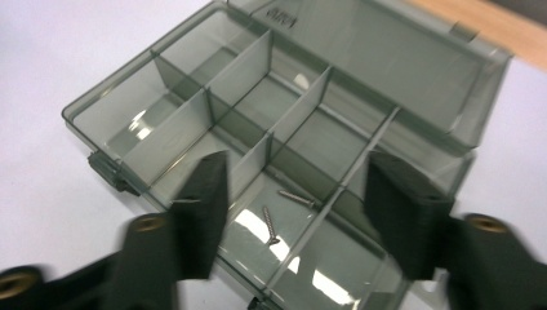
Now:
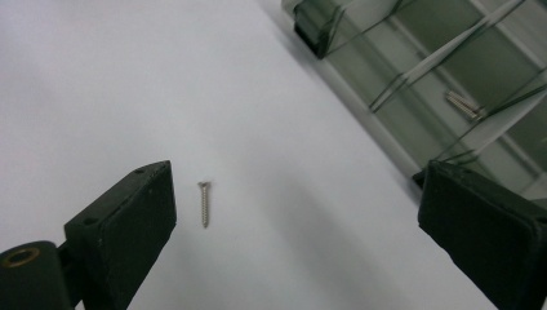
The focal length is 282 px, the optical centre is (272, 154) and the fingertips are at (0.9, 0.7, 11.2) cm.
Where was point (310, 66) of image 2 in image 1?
[131, 201]
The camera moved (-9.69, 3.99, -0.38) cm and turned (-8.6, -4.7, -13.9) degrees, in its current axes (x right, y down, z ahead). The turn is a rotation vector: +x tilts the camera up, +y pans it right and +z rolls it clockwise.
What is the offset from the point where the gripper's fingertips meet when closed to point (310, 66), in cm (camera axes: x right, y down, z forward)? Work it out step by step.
In image 1: (131, 201)
Lens distortion: small
With the camera's turn undone = (131, 201) rotated by (8.6, 4.7, 13.9) degrees = (157, 127)
Disparity in x = 157 - 310 = -153 px
Pixels from centre = 157 - 272 = -115 px
Depth = (focal length * move right - pixels from centre * move ahead) / disparity = (282 * (-9.69) - (-115) * (-0.38)) / (-153) = (-2732.58 - 43.7) / (-153) = -2776.28 / (-153) = 18.1 cm
Right of the camera = (x - centre x) * depth / focal length = (310 - 272) * 18.1 / 282 = 2.4 cm
Down from the camera = (y - centre y) * depth / focal length = (66 - 154) * 18.1 / 282 = -5.6 cm
From the fingertips = (right, down, depth) - fingertips = (2.4, -5.6, 18.1) - (0.9, 0.7, 11.2) = (1.5, -6.3, 6.9) cm
Between the fingers? no
